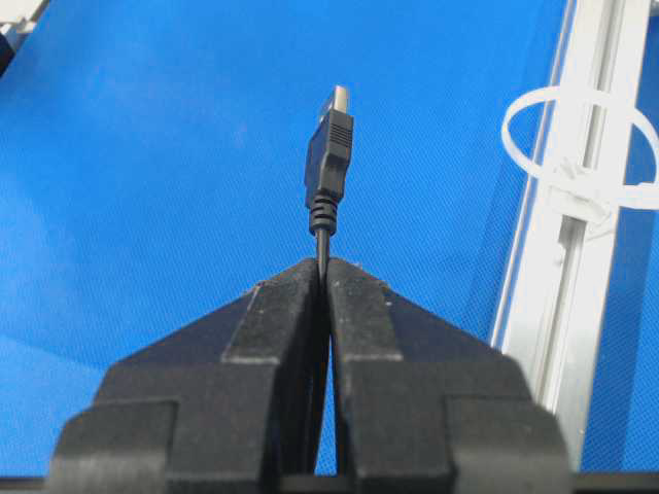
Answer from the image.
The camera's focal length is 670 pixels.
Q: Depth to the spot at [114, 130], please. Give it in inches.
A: 10.9 in.
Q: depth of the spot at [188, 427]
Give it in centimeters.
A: 7.9 cm.
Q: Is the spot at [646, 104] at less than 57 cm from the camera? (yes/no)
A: Yes.
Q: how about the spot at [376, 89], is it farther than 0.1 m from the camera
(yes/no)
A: Yes.
